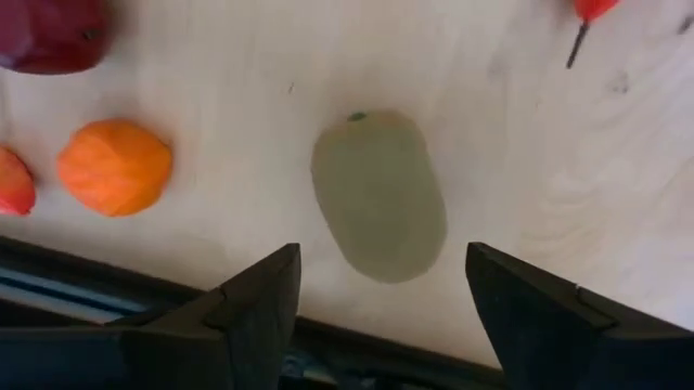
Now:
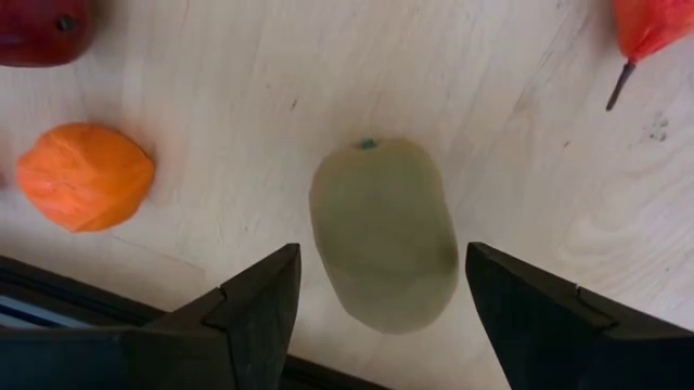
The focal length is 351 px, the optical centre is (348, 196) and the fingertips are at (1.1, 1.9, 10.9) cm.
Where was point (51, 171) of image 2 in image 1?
[85, 164]
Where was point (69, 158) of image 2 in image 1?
[99, 152]
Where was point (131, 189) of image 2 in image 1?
[154, 175]
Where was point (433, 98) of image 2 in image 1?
[414, 68]
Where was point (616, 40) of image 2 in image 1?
[573, 4]
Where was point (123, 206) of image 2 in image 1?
[148, 191]
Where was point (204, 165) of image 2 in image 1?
[216, 148]
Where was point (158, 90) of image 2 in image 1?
[170, 84]
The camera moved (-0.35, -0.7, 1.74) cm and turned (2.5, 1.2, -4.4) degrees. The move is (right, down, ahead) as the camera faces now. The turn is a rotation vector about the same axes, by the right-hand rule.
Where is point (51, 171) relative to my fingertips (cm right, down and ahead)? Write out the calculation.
In image 1: (85, 164)
Lens distortion: small
Without the rotation = (85, 164) rotated by (-2.5, -1.2, 4.4) degrees = (77, 158)
Parallax in x = 77 − 51 = 26 px
Pixels from centre = 77 − 348 = -271 px
Depth = (focal length × move right − pixels from centre × move ahead) / parallax = (351 × (-0.35) − (-271) × 1.74) / 26 = (-122.85 − (-471.54)) / 26 = 348.69 / 26 = 13.4 cm
Right of the camera ≈ -11.5 cm
Down from the camera ≈ -1.0 cm
From the fingertips = (right, down, depth) − fingertips = (-11.5, -1.0, 13.4) − (1.1, 1.9, 10.9) = (-12.6, -2.9, 2.5) cm
Would closing now pinch that exact spot? no
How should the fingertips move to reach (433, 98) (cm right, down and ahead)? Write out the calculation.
In image 1: (414, 68)
Lens distortion: small
Without the rotation = (414, 68) rotated by (-2.5, -1.2, 4.4) degrees = (414, 91)
Parallax in x = 414 − 433 = -19 px
Pixels from centre = 414 − 348 = 66 px
Depth = (focal length × move right − pixels from centre × move ahead) / parallax = (351 × (-0.35) − 66 × 1.74) / (-19) = (-122.85 − 114.84) / (-19) = -237.69 / (-19) = 12.5 cm
Right of the camera = (x − centre x) × depth / focal length = (433 − 348) × 12.5 / 351 = 3.0 cm
Down from the camera = (y − centre y) × depth / focal length = (98 − 196) × 12.5 / 351 = -3.5 cm
From the fingertips = (right, down, depth) − fingertips = (3.0, -3.5, 12.5) − (1.1, 1.9, 10.9) = (1.9, -5.4, 1.6) cm
Would closing now pinch that exact spot? no
